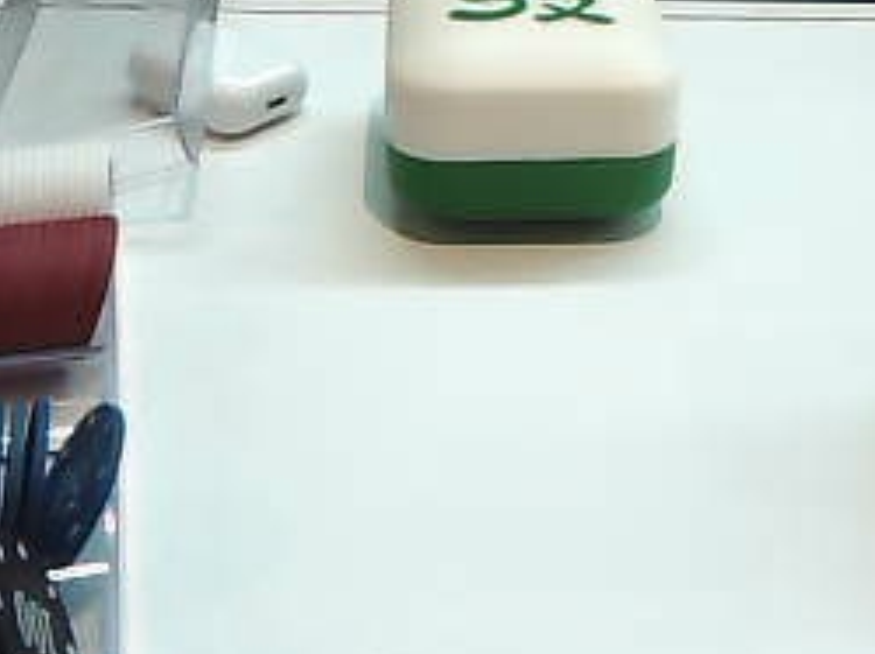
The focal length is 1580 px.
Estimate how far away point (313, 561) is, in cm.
34.6
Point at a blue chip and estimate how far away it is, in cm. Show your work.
Location: (82, 477)
Edge pixels: (39, 558), (117, 413)
Apparent size = sqrt((117 - 39)^2 + (558 - 413)^2) = 165 px
True size ≈ 3.3 cm
Depth = focal length * true size / apparent size = 1580 * 3.3 / 165 = 31.6 cm
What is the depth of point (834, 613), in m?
0.337
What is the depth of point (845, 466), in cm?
38.0
